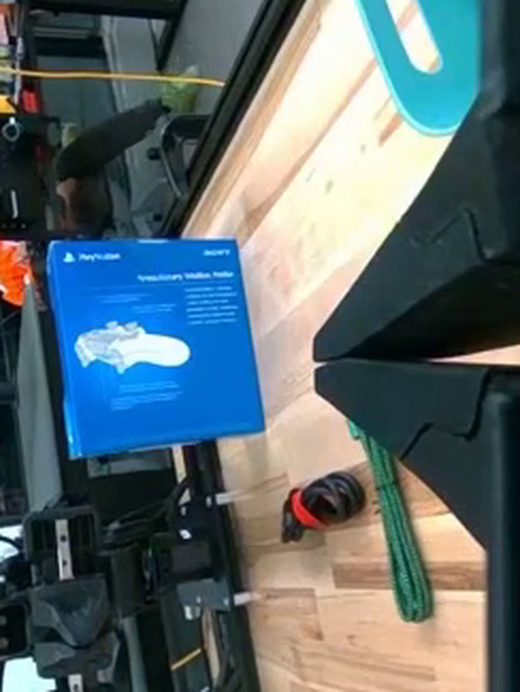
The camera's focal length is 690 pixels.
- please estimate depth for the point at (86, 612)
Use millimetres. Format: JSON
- {"answer_mm": 500}
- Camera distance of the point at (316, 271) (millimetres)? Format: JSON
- {"answer_mm": 521}
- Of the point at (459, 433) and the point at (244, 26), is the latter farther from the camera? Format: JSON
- {"answer": true}
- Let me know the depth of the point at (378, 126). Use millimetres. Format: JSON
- {"answer_mm": 437}
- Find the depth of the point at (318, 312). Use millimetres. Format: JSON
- {"answer_mm": 522}
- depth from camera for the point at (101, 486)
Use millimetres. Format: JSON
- {"answer_mm": 1082}
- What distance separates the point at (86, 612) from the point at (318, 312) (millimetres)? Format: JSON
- {"answer_mm": 288}
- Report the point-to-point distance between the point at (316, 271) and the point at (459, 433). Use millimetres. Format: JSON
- {"answer_mm": 464}
